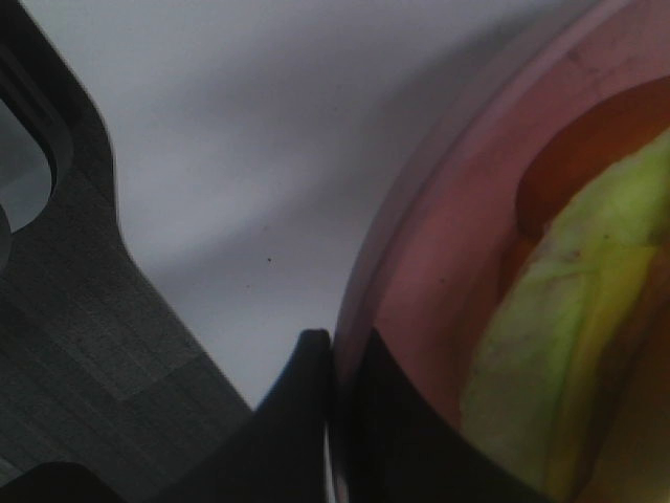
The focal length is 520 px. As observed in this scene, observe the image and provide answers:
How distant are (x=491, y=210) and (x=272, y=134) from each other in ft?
0.343

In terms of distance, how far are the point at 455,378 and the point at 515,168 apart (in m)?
0.054

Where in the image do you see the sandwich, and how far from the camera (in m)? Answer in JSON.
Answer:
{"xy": [555, 326], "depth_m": 0.117}

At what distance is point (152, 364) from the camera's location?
42.22 inches

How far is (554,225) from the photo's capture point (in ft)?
0.375

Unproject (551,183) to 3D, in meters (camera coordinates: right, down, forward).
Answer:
(0.047, -0.010, 0.114)

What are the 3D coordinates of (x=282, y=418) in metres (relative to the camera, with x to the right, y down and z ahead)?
(-0.008, 0.028, 0.080)

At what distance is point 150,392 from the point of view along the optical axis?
43.30 inches

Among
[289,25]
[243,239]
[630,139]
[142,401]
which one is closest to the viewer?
[630,139]

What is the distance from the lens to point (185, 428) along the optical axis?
45.60 inches

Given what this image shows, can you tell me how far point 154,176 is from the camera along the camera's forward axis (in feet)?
0.640

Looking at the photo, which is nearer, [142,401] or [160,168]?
[160,168]

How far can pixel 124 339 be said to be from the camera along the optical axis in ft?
3.399

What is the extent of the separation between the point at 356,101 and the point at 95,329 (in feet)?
3.180

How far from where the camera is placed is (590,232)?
11.3 centimetres

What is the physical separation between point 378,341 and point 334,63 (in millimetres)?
120

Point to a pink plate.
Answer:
(419,241)

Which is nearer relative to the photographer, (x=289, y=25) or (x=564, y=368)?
(x=564, y=368)

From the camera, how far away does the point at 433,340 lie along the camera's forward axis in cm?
12.6
